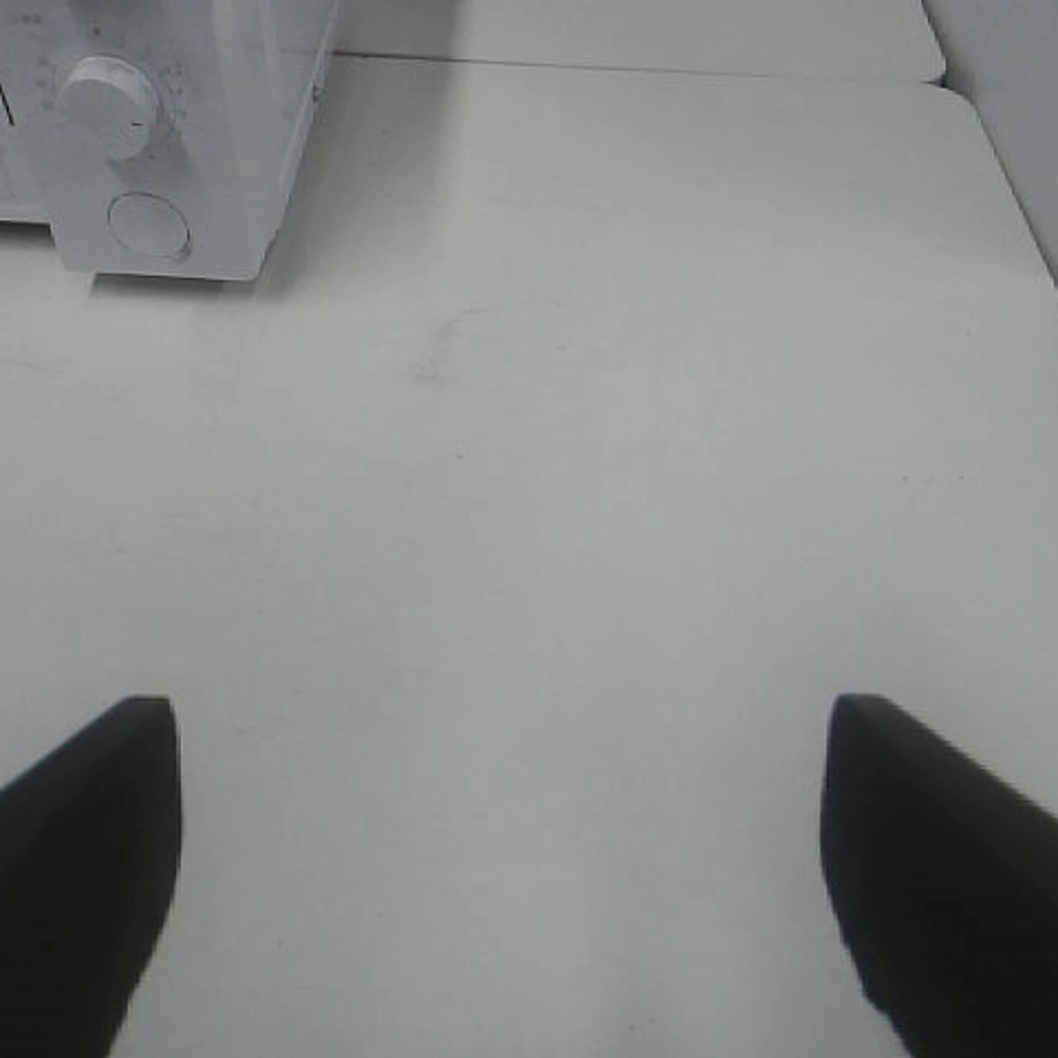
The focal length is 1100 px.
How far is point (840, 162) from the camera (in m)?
0.63
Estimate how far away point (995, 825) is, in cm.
9.0
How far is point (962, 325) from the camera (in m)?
0.54
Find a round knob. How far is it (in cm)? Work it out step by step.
Pixel: (111, 100)
Opposite edges: (87, 129), (141, 75)
Apparent size = sqrt((141 - 87)**2 + (129 - 75)**2) = 76 px
Real size ~ 3.1 cm
Depth = focal length * real size / apparent size = 1100 * 3.1 / 76 = 44.9 cm
